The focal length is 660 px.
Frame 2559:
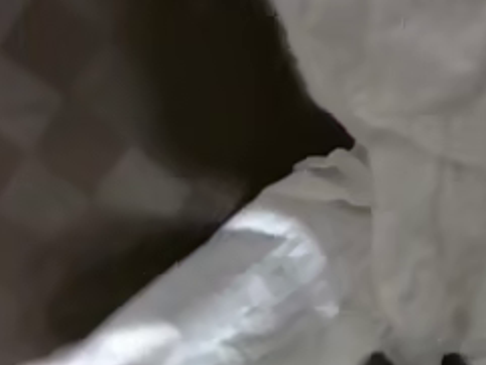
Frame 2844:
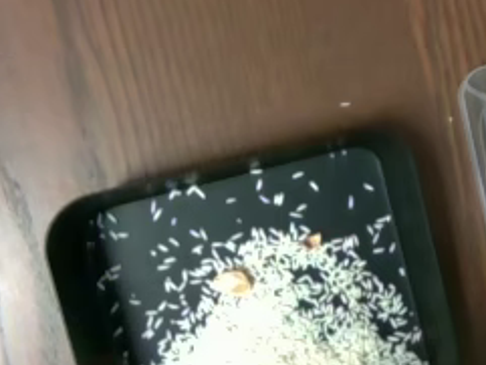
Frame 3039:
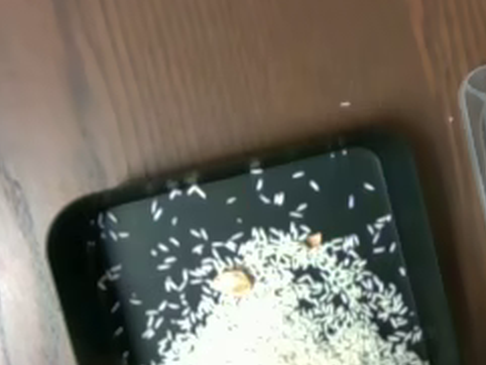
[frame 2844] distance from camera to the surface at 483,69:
387 mm
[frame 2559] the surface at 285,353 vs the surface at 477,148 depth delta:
23 mm
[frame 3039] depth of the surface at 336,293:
389 mm
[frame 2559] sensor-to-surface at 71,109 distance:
114 mm
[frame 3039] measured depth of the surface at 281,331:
388 mm
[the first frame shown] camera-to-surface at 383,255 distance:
94 mm
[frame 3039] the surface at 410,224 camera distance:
387 mm
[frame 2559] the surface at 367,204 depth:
97 mm
